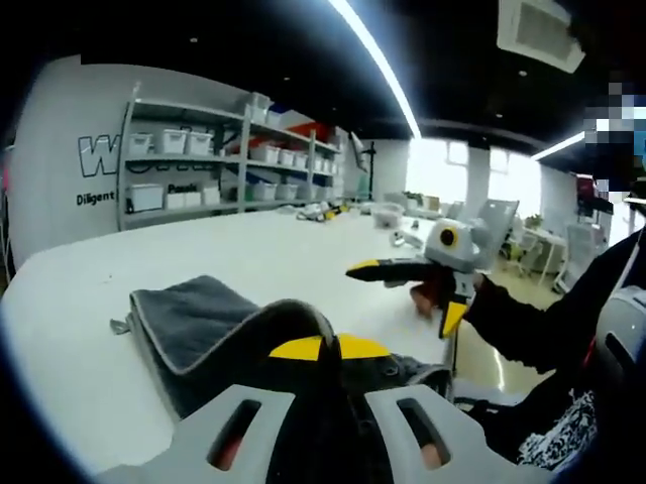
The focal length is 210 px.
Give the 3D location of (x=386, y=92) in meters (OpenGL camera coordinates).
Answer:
(1.082, 2.733, -3.137)

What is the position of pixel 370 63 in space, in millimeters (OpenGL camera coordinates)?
(640, 2598, -2275)

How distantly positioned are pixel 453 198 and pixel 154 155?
5930 mm

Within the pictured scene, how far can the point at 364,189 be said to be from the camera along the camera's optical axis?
2156 millimetres

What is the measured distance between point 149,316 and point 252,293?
0.184 m

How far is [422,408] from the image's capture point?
0.047m

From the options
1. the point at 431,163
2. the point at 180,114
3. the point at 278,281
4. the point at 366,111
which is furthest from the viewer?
the point at 431,163

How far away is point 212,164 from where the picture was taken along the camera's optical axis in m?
2.560

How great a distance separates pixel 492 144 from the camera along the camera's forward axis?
390.2cm

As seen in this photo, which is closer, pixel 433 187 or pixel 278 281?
pixel 278 281

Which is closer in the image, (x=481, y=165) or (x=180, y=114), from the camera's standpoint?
(x=180, y=114)

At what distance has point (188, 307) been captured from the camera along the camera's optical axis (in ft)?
0.741

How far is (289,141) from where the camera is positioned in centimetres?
350.2

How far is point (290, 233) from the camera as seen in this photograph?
82.0 cm

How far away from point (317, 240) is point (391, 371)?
0.676 m

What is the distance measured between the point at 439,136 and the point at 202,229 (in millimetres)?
5732

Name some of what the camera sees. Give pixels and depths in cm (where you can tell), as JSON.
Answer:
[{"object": "grey towel", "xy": [192, 323], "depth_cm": 20.0}, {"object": "dark sleeve", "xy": [535, 323]}, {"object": "white table", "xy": [71, 303]}]

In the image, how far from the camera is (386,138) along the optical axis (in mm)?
5270
